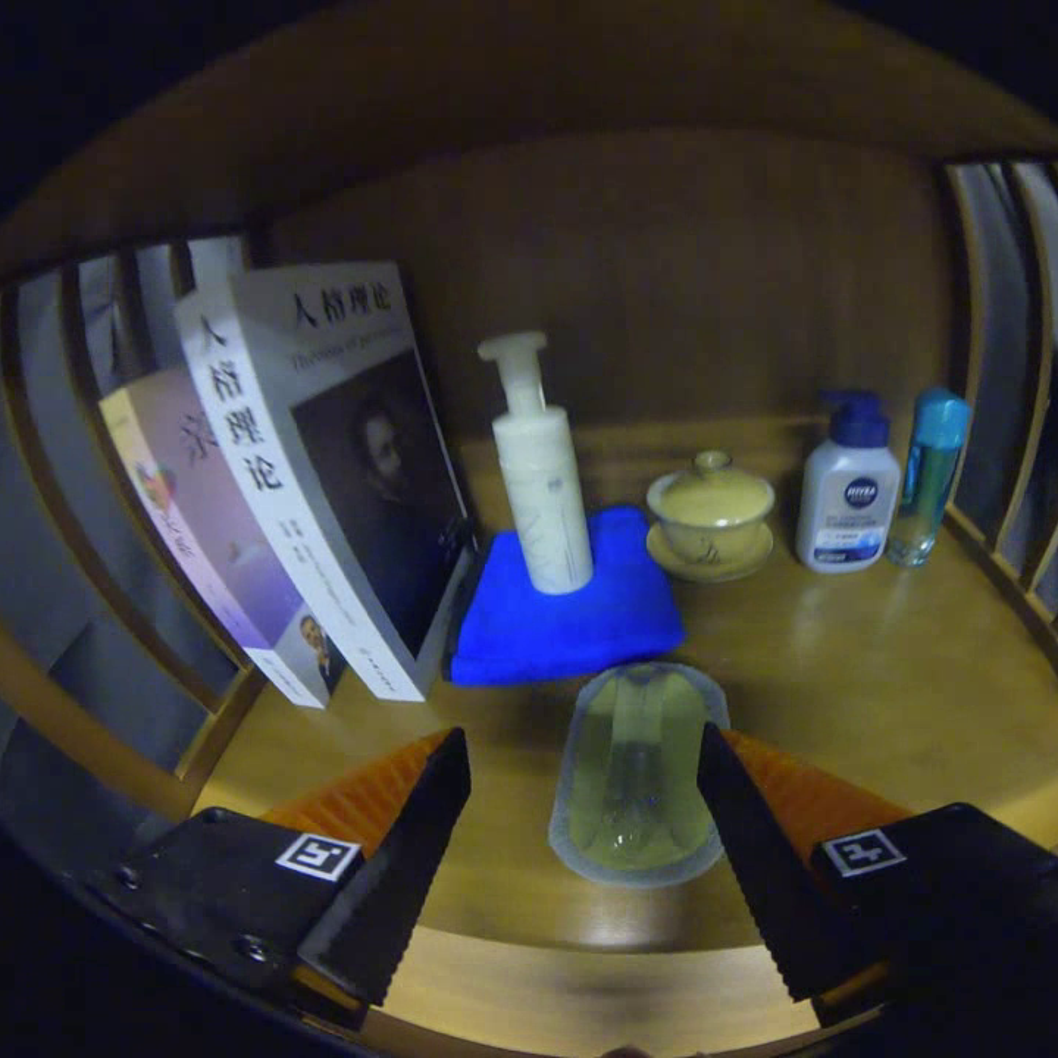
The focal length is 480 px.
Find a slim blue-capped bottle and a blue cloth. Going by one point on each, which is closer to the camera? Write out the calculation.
Slim blue-capped bottle: at (941, 416), depth ≈ 21.6 cm
Blue cloth: at (537, 637), depth ≈ 26.3 cm
Depths: 21.6 < 26.3
Answer: slim blue-capped bottle
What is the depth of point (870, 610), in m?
0.267
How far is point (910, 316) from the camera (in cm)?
25.1
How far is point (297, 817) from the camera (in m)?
0.077
